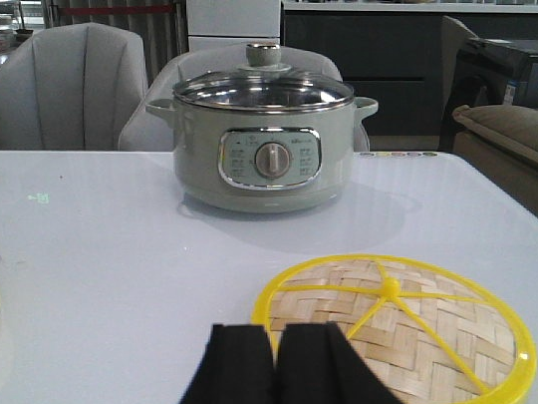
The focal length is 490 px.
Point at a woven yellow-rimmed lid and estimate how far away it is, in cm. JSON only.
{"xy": [439, 339], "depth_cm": 35.8}
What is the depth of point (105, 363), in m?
0.380
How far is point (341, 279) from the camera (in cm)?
42.7
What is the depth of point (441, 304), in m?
0.395
